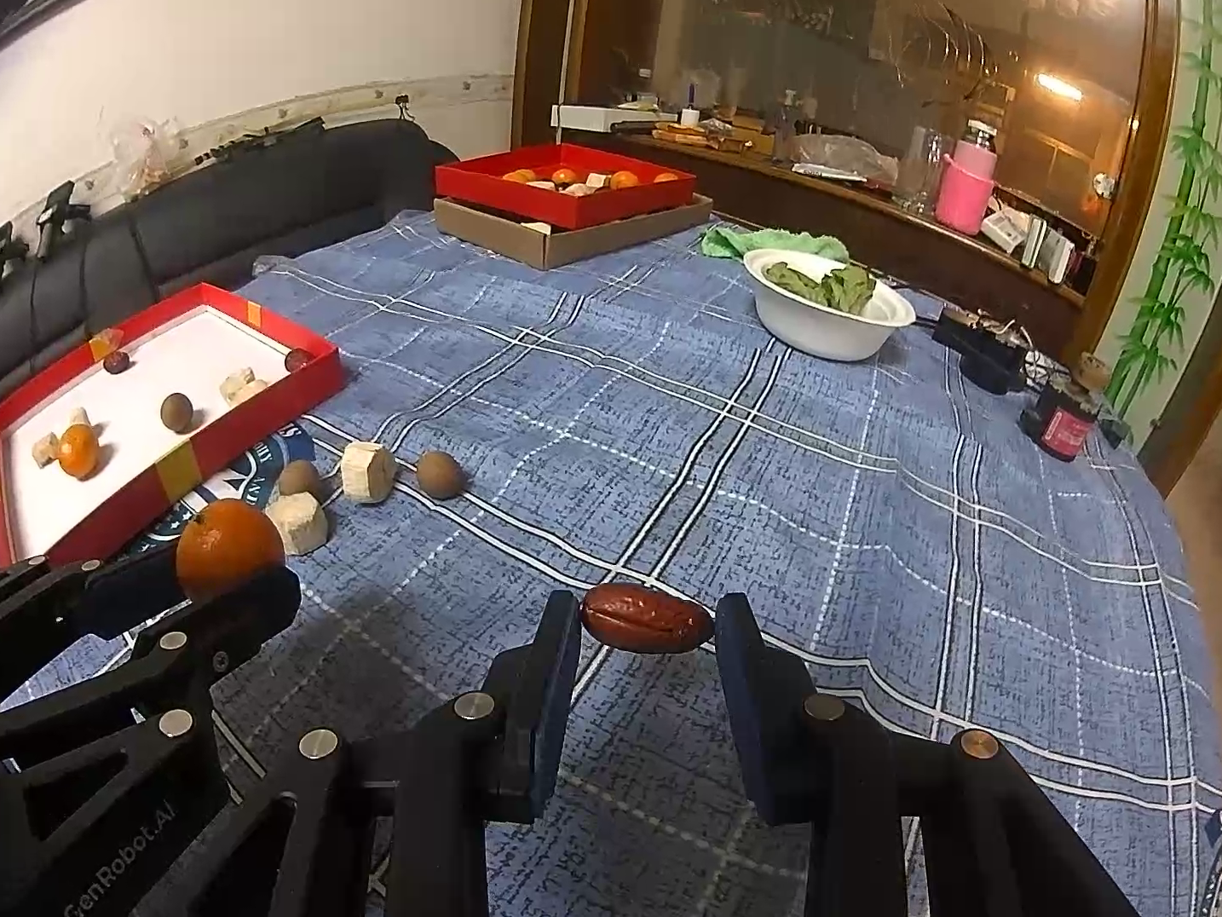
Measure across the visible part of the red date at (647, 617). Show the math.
True size ≈ 1.6 cm
Endpoints: (640, 653), (653, 588)
Size in pixels = sqrt((653 - 640)^2 + (653 - 588)^2) = 66 px
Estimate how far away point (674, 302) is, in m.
0.437
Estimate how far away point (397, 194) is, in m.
1.110
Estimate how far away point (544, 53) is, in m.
1.109
